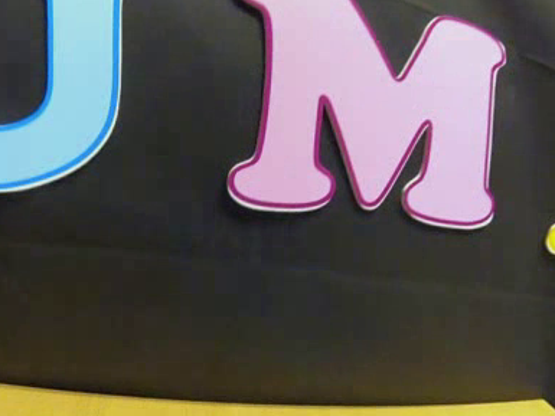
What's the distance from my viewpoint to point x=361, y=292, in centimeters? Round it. 56 cm
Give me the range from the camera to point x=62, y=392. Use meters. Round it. 0.55 m
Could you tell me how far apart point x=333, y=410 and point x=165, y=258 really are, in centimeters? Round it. 38 cm
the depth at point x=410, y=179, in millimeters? 532 mm
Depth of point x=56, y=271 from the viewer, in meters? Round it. 0.46 m
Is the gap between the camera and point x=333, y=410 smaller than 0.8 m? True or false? true
